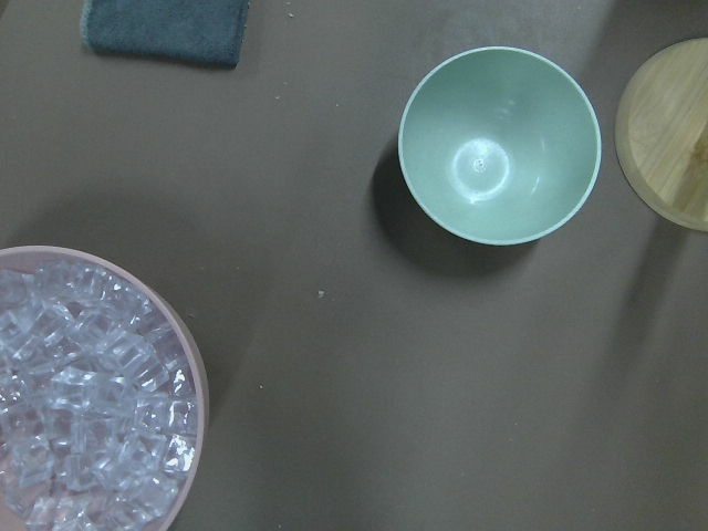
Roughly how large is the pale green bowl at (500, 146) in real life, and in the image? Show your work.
Real span ~ 13.3 cm
Opposite edges: (398, 145), (601, 145)
Apparent span = 601 - 398 = 203 px
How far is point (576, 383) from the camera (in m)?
0.381
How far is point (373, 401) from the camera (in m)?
0.381
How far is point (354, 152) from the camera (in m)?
0.396
